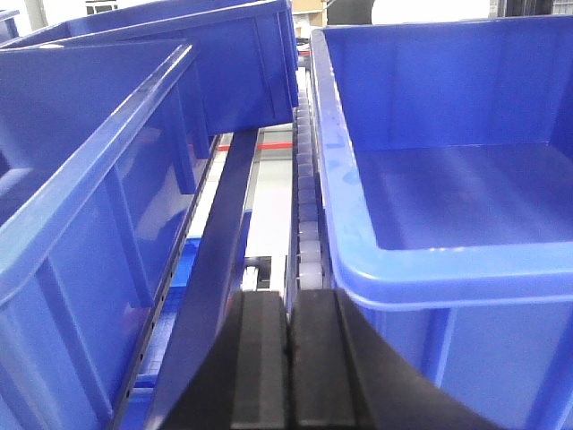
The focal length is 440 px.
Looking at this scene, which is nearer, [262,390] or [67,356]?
[262,390]

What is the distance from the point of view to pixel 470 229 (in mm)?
454

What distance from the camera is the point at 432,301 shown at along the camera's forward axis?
16.5 cm

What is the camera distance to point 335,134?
280mm

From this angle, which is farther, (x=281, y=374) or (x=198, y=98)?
(x=198, y=98)

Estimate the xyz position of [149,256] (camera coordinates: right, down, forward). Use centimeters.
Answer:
(-11.8, 4.9, 38.6)

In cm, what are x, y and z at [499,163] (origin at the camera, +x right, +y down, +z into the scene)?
(27.5, -4.8, 57.0)

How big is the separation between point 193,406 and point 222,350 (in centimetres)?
1.7

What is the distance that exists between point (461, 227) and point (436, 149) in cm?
19.0

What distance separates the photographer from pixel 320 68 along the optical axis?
42.2cm

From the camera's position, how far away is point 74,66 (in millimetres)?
550

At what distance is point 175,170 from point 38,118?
0.809ft

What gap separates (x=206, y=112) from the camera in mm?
654

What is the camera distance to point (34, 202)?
0.762 ft

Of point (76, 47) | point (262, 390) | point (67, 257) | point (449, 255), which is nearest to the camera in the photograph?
point (262, 390)

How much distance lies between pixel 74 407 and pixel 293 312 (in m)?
0.218

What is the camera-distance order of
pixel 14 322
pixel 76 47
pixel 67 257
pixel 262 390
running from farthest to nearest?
pixel 76 47, pixel 67 257, pixel 14 322, pixel 262 390

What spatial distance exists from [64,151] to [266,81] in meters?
0.299

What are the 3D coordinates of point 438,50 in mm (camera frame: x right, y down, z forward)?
(192, -189, 556)

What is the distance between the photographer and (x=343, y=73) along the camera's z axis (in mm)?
581

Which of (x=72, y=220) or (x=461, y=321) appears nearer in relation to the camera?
(x=461, y=321)

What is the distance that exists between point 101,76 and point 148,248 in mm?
286

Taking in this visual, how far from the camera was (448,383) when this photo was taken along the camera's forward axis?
211 mm
